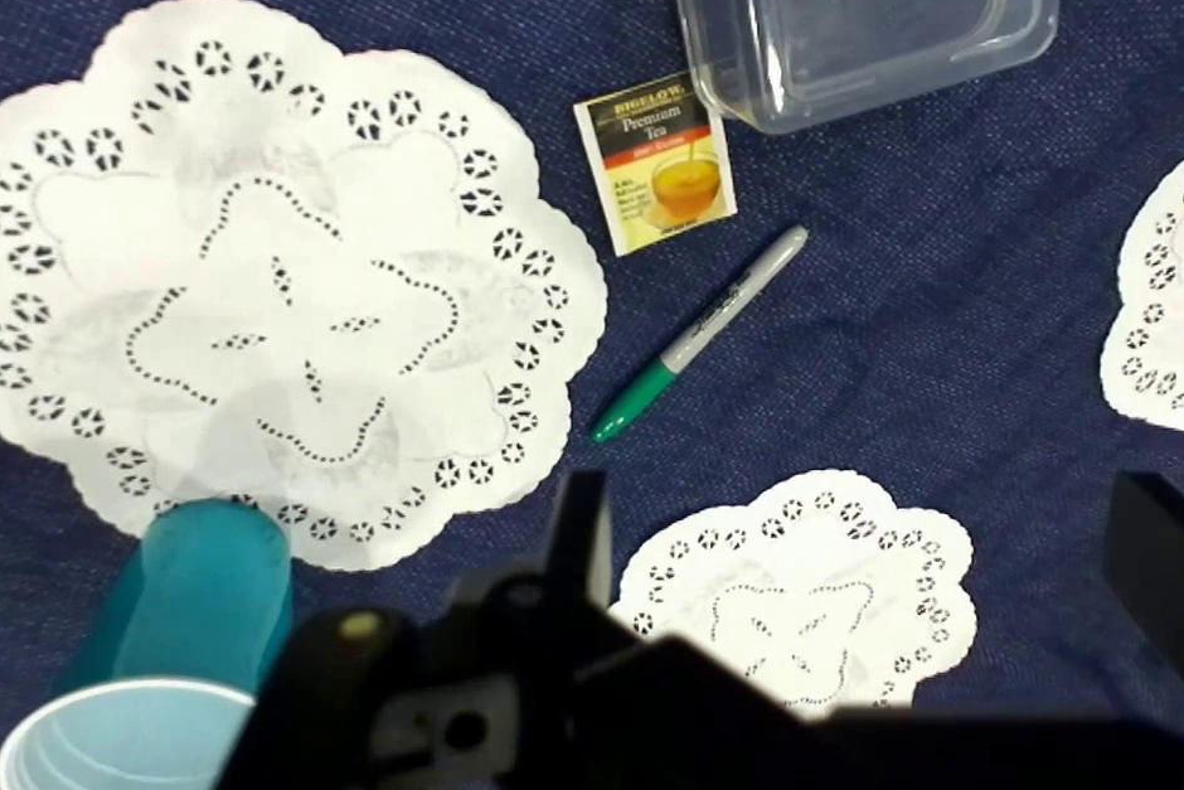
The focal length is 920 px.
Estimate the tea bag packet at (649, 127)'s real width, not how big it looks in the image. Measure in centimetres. 5.5 cm.
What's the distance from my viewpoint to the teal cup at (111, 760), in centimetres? 33.0 cm.
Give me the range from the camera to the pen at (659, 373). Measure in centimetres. 41.3 cm.
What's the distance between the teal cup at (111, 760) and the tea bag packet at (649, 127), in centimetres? 30.5 cm.
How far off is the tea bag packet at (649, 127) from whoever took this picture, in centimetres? 36.3 cm.
